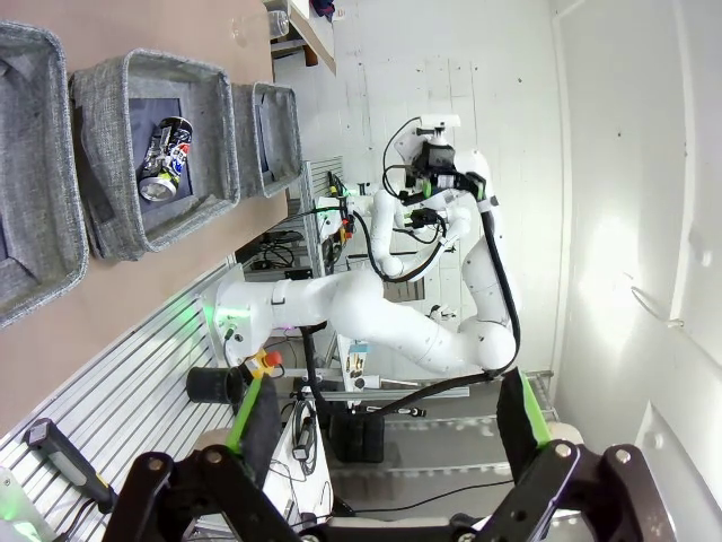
What distance is the spot at [473, 87] from the camera at? Measure in feet. Round it. Say it as you would aloud. -> Ten feet
Which has the lower depth value, the spot at [177, 351] or the spot at [380, 256]? -> The spot at [177, 351]
Tell which is farther away: the spot at [416, 469] or the spot at [279, 169]. -> The spot at [416, 469]
The spot at [508, 27] closer than the spot at [133, 44]? Answer yes or no. -> No
